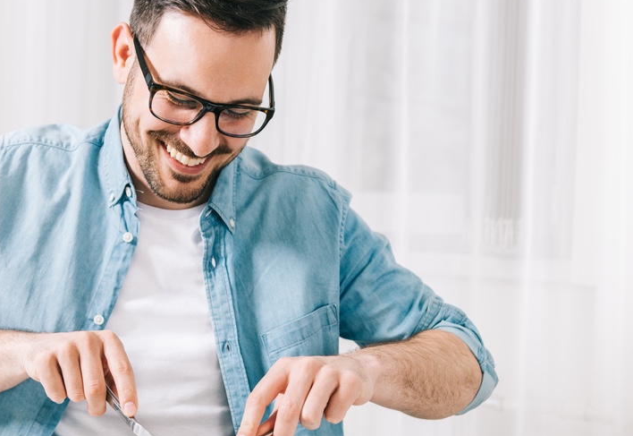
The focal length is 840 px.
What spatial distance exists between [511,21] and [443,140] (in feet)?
1.07

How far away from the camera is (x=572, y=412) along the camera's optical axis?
2052mm

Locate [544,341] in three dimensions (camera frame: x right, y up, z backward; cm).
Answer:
(55, -30, -205)

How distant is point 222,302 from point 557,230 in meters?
0.96

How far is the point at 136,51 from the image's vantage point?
1388 mm

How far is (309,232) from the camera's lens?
5.03 ft

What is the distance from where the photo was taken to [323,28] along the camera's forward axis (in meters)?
2.12

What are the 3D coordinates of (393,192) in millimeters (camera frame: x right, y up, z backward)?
(193, 62, -2117)

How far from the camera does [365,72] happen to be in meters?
2.13

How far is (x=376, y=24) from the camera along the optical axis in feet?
6.97

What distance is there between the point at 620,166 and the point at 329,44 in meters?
0.75

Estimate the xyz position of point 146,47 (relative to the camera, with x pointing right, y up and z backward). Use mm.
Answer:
(-281, 280, -1387)

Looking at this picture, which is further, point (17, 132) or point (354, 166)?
point (354, 166)

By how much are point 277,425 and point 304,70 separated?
49.0 inches

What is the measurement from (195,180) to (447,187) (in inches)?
33.8

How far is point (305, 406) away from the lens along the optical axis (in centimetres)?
109

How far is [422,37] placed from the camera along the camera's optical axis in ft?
6.89

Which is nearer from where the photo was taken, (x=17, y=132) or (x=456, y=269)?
(x=17, y=132)

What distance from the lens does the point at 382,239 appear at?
1620 millimetres

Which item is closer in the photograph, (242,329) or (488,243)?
(242,329)

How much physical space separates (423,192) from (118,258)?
3.00ft
